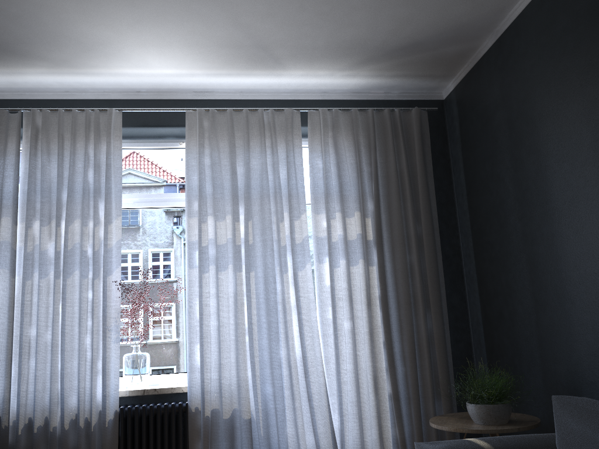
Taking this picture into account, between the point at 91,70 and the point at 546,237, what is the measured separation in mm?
3108

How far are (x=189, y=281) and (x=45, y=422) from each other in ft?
4.04

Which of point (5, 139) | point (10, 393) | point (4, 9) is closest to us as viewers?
point (4, 9)

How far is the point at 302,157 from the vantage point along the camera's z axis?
12.5 ft

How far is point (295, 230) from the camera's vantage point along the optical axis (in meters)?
3.63

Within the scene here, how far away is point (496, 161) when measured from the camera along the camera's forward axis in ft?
11.3

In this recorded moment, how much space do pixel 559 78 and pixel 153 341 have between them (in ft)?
10.2

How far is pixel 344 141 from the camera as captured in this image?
3.85m

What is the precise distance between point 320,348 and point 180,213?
1.49 metres

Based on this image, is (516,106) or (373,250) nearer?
(516,106)

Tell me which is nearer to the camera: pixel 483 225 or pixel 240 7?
pixel 240 7

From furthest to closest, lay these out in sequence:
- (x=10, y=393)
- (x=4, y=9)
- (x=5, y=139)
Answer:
(x=5, y=139), (x=10, y=393), (x=4, y=9)

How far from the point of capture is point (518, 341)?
3.23m

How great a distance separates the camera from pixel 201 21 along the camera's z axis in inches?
122

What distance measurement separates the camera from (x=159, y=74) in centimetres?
368

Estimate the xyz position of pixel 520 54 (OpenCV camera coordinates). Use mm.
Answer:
(1324, -1072, 3111)

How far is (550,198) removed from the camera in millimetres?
2865

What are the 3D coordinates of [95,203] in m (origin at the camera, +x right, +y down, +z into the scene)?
(-1.38, -0.20, 3.50)

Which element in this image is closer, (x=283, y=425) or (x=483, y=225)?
(x=283, y=425)

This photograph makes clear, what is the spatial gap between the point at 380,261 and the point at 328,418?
44.1 inches

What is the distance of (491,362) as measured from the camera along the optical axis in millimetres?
3580

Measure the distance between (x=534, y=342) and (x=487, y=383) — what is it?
49 cm

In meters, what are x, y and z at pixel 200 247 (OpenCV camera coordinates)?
(-0.67, 0.10, 3.53)
